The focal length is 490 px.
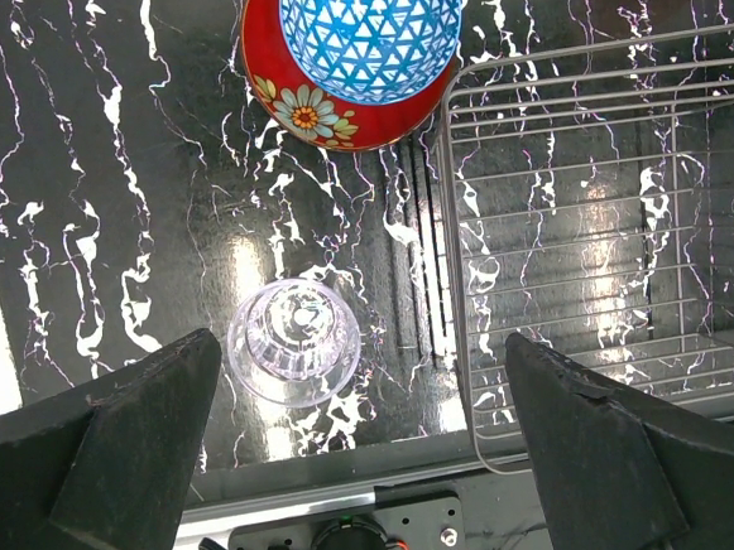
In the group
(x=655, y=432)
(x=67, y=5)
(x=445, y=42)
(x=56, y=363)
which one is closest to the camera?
(x=655, y=432)

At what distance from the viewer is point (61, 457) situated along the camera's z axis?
70 mm

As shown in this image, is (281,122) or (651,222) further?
(651,222)

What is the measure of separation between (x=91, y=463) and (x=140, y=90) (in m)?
0.36

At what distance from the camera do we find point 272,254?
391mm

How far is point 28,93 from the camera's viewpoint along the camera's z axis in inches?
14.19

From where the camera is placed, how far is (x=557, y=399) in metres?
0.11

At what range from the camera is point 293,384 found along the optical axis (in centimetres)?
37.2

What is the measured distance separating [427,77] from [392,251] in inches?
5.37

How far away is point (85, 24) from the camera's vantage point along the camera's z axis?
1.175ft

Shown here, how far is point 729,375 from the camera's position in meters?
0.44

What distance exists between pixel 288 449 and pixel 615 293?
0.31 m

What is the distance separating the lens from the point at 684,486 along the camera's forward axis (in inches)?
2.62

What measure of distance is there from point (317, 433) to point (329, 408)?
0.02m

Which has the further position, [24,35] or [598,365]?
[598,365]

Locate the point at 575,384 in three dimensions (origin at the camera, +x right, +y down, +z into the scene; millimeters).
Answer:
(43, 23, 101)

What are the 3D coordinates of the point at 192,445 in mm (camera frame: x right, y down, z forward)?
(-44, 43, 124)

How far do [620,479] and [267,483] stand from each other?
392mm

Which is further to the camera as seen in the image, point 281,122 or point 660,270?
point 660,270

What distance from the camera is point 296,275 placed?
15.56 inches

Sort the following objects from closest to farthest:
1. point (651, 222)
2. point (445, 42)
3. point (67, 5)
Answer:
point (445, 42), point (67, 5), point (651, 222)

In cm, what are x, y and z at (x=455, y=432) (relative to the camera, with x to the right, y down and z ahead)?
(7.7, 13.6, 42.6)

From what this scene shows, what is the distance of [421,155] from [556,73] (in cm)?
12.9
